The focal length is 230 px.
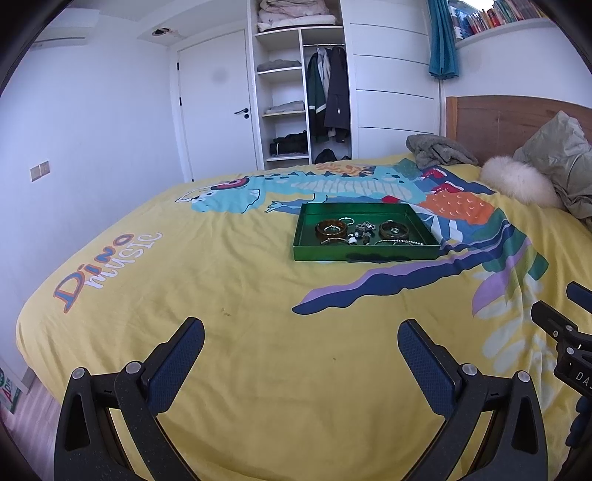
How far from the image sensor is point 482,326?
0.250 m

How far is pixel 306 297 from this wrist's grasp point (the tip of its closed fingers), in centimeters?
23.6

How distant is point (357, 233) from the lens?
500 millimetres

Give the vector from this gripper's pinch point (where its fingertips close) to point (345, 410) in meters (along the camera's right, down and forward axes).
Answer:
(0.048, 0.140, 0.073)

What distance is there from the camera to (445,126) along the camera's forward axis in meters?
1.280

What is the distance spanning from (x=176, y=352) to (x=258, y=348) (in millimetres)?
226

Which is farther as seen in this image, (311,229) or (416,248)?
(311,229)

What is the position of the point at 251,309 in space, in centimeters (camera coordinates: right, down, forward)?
(-7.8, 9.0, 34.7)

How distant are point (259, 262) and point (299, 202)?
0.323 metres

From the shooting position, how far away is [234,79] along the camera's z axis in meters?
1.761

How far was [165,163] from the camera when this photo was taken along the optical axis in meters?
2.018

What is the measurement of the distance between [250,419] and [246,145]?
2.401 m

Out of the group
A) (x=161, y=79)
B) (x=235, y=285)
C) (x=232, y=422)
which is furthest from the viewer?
(x=161, y=79)

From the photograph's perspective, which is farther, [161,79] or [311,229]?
[161,79]

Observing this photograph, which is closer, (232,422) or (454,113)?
(232,422)

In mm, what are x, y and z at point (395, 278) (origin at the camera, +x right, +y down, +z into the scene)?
(166, 46, 376)

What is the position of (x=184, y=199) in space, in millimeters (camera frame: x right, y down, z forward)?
(-518, -233, 902)

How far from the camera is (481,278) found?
0.332 m

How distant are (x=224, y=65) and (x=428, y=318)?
2.642 meters

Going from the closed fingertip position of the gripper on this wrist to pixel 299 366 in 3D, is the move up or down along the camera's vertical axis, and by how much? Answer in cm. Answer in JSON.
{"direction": "down", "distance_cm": 10.8}

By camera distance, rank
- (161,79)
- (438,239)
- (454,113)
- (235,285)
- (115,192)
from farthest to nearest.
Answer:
(161,79) > (115,192) > (454,113) > (438,239) > (235,285)

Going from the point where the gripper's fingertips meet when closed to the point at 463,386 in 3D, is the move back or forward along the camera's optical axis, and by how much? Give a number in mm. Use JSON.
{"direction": "back", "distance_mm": 75}

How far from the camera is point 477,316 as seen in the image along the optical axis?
269 millimetres

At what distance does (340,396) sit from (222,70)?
2.670 meters

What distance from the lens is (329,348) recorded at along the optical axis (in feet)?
0.912

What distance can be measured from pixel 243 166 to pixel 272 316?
89.25 inches

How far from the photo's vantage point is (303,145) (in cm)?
171.7
